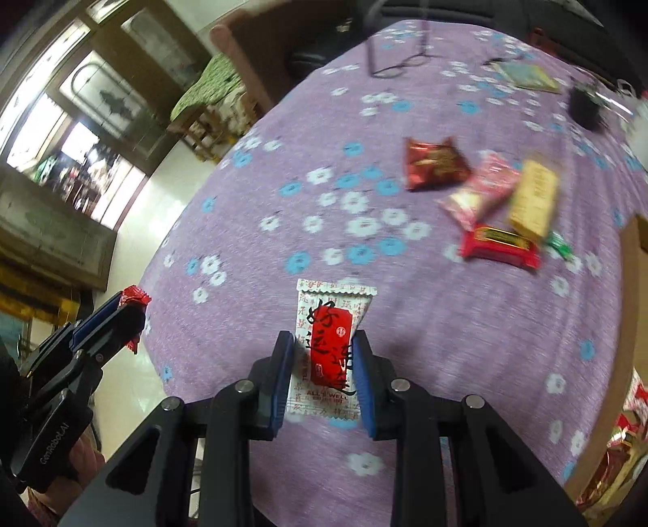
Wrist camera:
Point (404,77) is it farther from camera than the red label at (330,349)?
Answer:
Yes
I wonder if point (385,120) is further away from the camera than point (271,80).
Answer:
No
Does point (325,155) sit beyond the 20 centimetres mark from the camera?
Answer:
Yes
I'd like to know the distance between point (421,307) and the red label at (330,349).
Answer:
~9.6 centimetres
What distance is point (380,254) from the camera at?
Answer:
~20.2 centimetres
